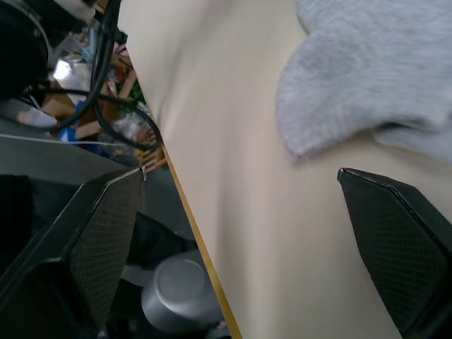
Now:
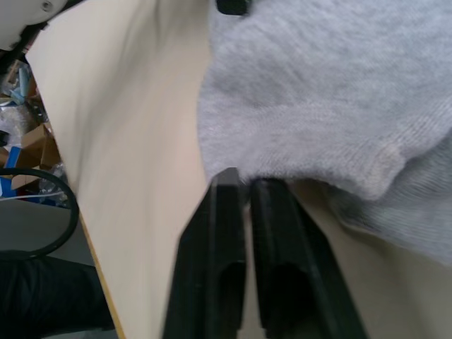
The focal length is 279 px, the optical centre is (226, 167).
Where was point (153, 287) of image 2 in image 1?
[231, 194]
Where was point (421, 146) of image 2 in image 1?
out of view
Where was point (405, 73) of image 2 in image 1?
out of view
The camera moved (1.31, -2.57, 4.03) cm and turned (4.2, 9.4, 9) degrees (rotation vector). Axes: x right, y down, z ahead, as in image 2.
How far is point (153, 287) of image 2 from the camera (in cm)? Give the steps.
Match in image 1: (231, 194)
Lens distortion: small
Corrected for the turn = (231, 194) rotated by (-4.2, -9.4, -9) degrees = (191, 218)
Disparity in y = 218 - 287 = -69 px
Pixels from centre = 218 - 167 = 51 px
Depth = (focal length * move down - pixels from centre * move ahead) / disparity = (279 * (-2.57) - 51 * 4.03) / (-69) = (-717.03 - 205.53) / (-69) = -922.56 / (-69) = 13.4 cm
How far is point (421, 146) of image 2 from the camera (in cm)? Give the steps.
Match in image 1: out of view, so can't triangulate
Estimated depth ≈ 6.6 cm
